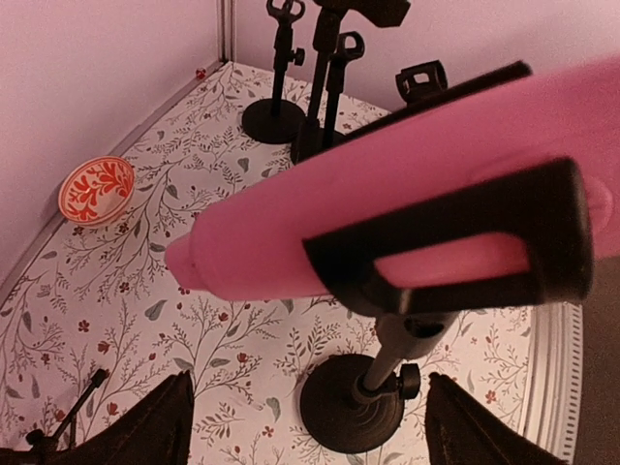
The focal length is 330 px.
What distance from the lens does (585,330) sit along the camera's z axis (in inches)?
15.99

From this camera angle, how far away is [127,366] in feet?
1.037

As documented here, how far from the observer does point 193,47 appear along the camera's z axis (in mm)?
596

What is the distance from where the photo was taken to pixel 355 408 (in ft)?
1.033

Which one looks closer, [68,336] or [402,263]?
[402,263]

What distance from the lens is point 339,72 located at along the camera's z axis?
1.278 feet

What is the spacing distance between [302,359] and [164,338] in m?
0.162

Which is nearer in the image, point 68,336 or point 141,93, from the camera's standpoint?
point 68,336

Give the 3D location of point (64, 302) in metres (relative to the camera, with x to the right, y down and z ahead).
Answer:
(-0.313, 0.096, 0.340)

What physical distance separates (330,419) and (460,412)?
0.286 m

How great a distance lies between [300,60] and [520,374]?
55.4 cm

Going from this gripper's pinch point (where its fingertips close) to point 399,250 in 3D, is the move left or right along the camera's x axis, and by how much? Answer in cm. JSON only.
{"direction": "right", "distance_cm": 1.7}

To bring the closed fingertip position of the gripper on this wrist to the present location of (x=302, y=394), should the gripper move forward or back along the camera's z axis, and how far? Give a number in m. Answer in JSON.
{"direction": "forward", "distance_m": 0.229}

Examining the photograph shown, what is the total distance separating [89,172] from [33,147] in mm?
96

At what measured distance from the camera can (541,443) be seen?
305 mm

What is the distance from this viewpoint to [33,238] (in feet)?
1.275

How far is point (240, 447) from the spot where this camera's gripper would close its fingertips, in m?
0.274

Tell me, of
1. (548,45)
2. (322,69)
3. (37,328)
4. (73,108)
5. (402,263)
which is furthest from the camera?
(548,45)

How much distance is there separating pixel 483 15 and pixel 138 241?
2.208ft

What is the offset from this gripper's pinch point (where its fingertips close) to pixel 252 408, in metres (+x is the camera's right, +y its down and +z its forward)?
(-0.059, 0.141, 0.222)

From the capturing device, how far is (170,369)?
324 millimetres

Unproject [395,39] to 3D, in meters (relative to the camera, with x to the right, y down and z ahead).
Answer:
(0.173, -0.368, 0.556)

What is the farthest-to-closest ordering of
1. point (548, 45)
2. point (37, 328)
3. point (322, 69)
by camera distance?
point (548, 45)
point (37, 328)
point (322, 69)

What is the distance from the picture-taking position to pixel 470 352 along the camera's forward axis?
37.6 centimetres

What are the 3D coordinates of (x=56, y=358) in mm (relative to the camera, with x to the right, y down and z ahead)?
(-304, 159, 300)

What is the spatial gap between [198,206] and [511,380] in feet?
1.637

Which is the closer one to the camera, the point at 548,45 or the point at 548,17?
the point at 548,17
